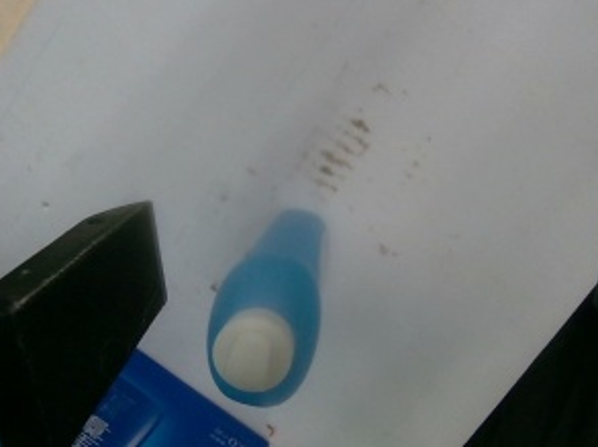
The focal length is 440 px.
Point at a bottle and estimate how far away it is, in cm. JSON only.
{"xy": [266, 311], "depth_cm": 18.8}
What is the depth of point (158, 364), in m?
0.38
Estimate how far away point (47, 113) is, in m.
0.36
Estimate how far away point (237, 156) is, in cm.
35.8
